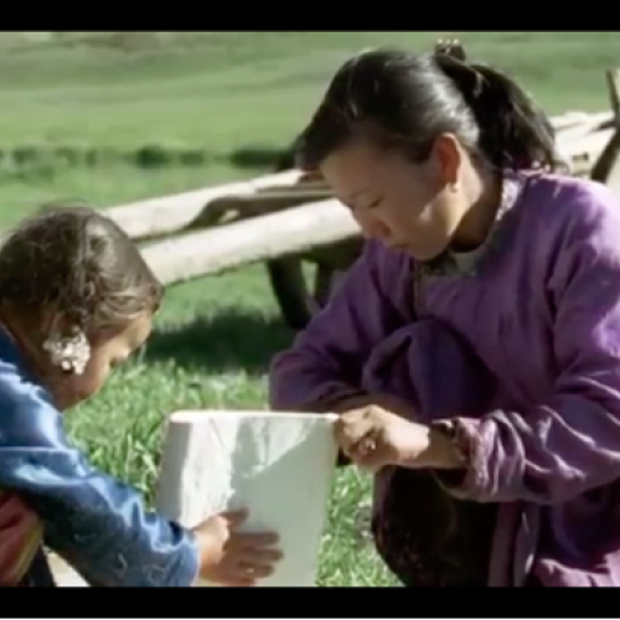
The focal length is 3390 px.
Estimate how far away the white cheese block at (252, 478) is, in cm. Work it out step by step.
Endpoints: (155, 495), (329, 495)
Physical size ≈ 22.9 cm
Apparent size = 329 - 155 = 174 px
Distance from the camera = focal length * physical size / apparent size = 3390 * 22.9 / 174 = 446.2 cm
